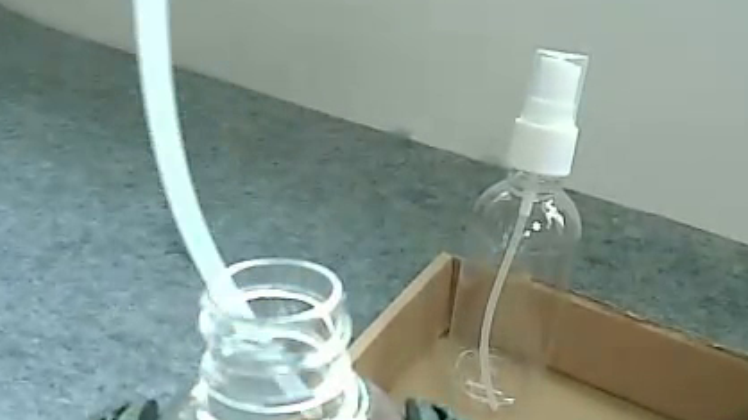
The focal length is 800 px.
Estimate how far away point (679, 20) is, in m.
0.417
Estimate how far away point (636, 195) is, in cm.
47.3
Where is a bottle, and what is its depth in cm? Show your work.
Position in the image: (523, 235)
Opposite edges: (473, 216), (577, 242)
Span in pixels = √((577 − 473)² + (242 − 216)²) = 107 px
Actual span ≈ 3.9 cm
Distance from the camera = focal length × actual span ÷ span in pixels = 800 × 3.9 ÷ 107 = 29.2 cm
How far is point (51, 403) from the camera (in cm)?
33.1
